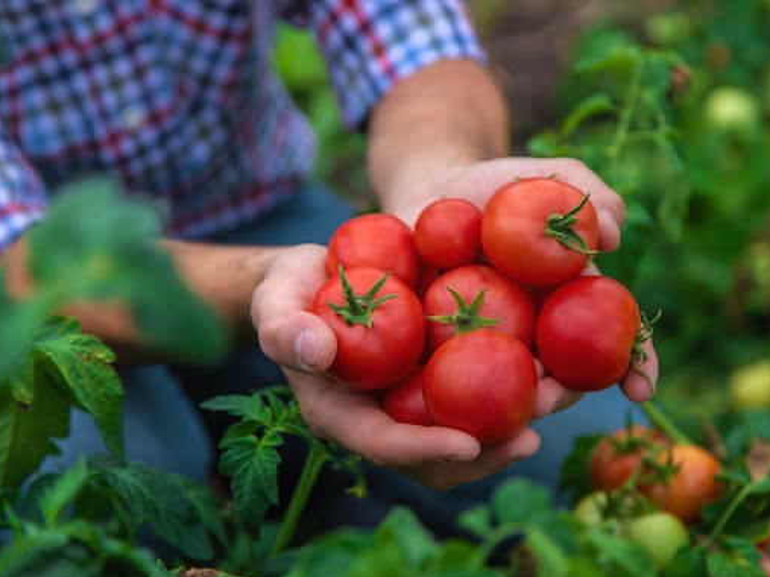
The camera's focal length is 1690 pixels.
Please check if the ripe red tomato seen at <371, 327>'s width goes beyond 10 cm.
No.
